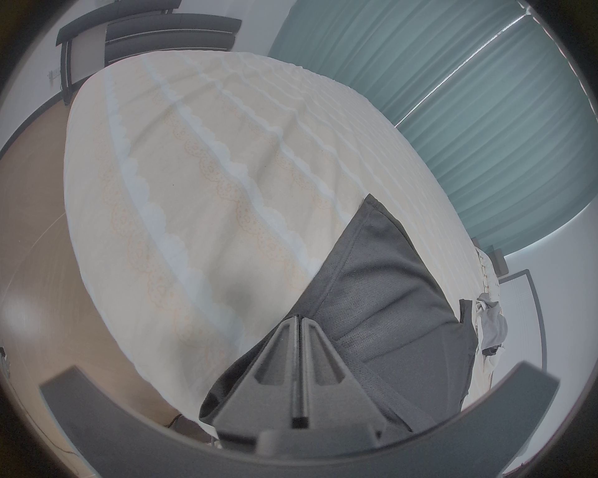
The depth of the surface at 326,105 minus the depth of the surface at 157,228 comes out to 25 centimetres.
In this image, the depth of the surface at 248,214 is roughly 12 centimetres.
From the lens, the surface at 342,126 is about 30 centimetres away.
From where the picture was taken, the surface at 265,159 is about 15 centimetres away.
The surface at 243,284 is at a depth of 10 centimetres.
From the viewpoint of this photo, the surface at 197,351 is 7 centimetres away.
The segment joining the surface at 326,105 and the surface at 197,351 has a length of 50 centimetres.
